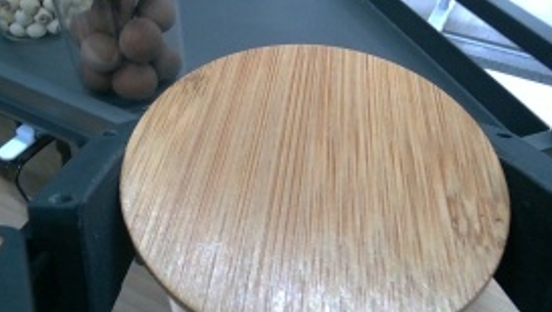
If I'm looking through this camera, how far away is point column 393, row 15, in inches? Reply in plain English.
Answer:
Point column 393, row 15 has a depth from the camera of 11.5 inches.
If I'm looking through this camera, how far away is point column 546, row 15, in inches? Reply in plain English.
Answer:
Point column 546, row 15 has a depth from the camera of 73.6 inches.
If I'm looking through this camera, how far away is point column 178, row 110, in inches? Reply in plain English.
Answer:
Point column 178, row 110 has a depth from the camera of 3.3 inches.
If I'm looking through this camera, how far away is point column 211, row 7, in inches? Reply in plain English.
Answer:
Point column 211, row 7 has a depth from the camera of 11.9 inches.
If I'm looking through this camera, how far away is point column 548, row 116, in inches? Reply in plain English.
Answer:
Point column 548, row 116 has a depth from the camera of 16.0 inches.
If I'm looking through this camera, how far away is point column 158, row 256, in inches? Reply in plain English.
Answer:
Point column 158, row 256 has a depth from the camera of 2.5 inches.
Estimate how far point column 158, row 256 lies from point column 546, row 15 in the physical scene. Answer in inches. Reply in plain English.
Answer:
A straight line from point column 546, row 15 to point column 158, row 256 would be 88.2 inches long.
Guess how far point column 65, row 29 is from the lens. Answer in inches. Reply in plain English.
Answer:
Point column 65, row 29 has a depth from the camera of 7.8 inches.
